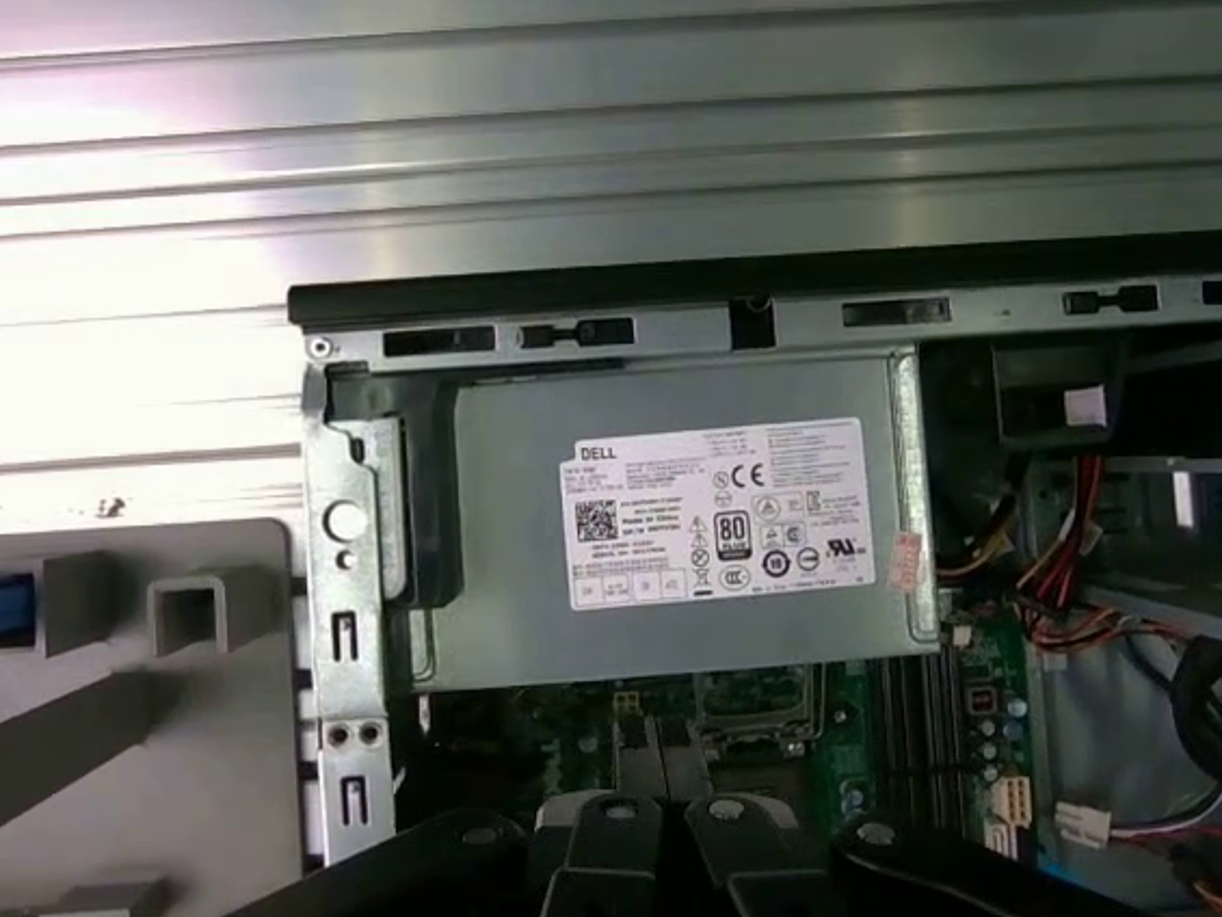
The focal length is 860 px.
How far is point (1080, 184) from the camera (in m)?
0.386
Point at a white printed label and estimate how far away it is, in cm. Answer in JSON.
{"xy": [725, 511], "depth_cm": 21.6}
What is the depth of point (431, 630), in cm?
21.4
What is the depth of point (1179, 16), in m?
0.390
